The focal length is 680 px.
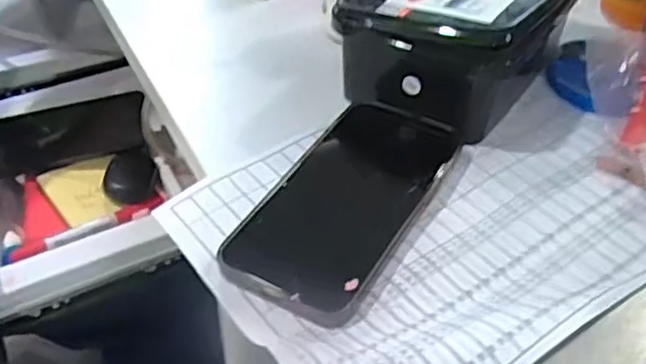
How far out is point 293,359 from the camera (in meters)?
0.311

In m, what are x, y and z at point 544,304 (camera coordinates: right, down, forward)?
(0.109, 0.060, 0.337)

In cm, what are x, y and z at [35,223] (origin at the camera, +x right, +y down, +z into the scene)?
(-25.5, 3.6, 60.6)

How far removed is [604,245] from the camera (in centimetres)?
38.0

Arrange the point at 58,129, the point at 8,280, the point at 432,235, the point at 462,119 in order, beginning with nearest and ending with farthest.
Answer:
the point at 432,235 → the point at 462,119 → the point at 8,280 → the point at 58,129

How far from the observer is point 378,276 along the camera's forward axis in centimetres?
35.8

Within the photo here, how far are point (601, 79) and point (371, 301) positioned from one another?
23.5 cm

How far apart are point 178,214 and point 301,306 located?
0.335ft

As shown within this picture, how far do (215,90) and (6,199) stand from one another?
0.300 metres

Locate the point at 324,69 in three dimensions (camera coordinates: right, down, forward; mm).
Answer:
(1, -85, 515)

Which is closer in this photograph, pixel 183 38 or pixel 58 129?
pixel 183 38

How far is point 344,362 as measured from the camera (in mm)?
307

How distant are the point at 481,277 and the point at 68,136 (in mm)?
793

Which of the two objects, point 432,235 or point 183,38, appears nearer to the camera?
point 432,235

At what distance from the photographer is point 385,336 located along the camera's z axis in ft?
1.070

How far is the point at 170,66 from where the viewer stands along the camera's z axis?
1.665 ft

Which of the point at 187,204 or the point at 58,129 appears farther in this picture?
the point at 58,129

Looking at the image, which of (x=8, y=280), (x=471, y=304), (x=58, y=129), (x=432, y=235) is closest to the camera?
(x=471, y=304)

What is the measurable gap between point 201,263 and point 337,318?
0.082 meters

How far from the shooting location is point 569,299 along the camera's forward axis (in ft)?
1.107

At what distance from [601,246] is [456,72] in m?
0.130

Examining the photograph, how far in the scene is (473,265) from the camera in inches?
14.51

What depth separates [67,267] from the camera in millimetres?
559
